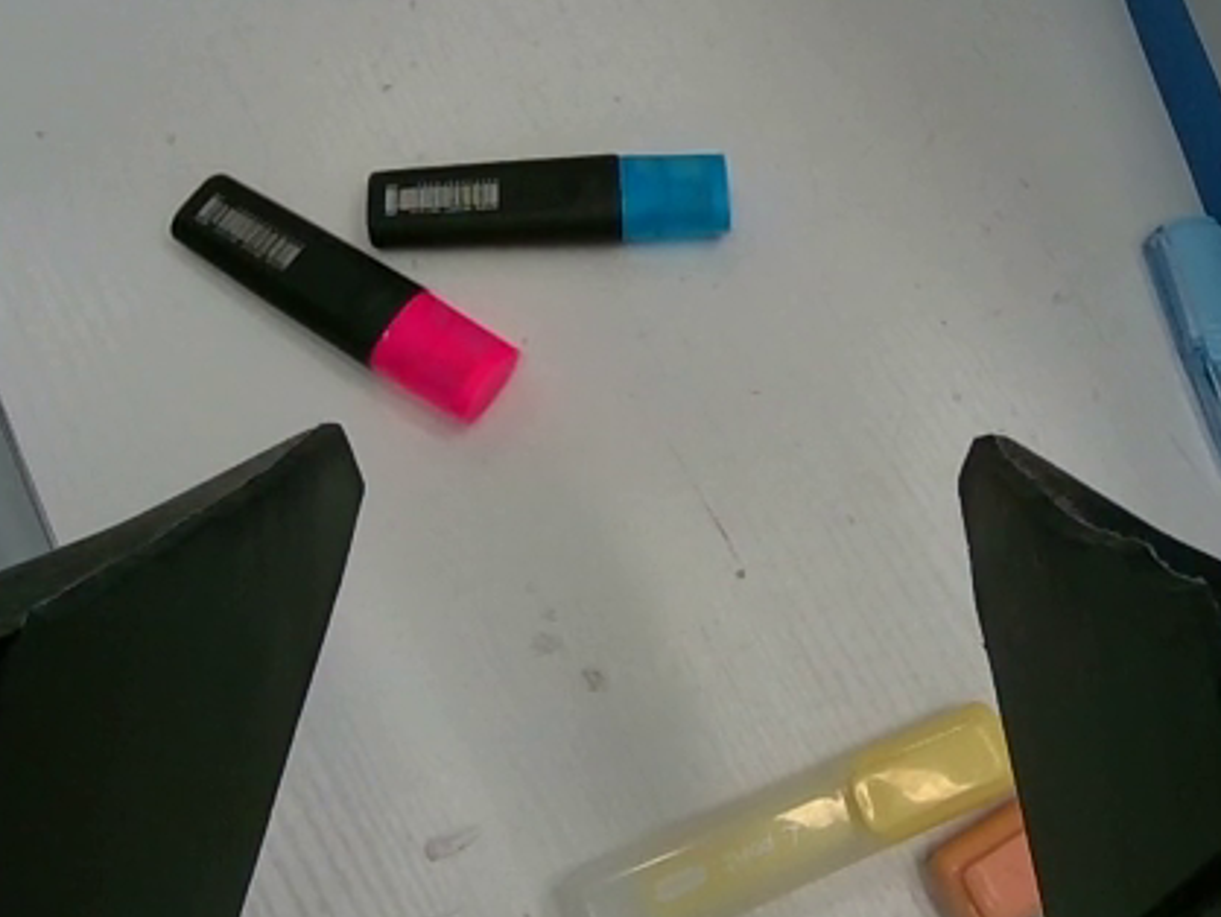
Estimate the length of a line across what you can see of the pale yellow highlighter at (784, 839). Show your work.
Physical span ≈ 2.4 cm
Edges: (764, 789), (803, 883)
Apparent span = √((803 - 764)² + (883 - 789)²) = 102 px
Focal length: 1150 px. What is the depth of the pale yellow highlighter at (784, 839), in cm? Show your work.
Depth = focal length × physical span / apparent span = 1150 × 2.4 / 102 = 27.1 cm
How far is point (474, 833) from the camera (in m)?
0.282
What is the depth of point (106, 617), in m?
0.089
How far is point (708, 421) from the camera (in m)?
0.327
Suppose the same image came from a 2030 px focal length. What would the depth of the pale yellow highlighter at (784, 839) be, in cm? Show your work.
Depth = focal length × physical span / apparent span = 2030 × 2.4 / 102 = 47.8 cm
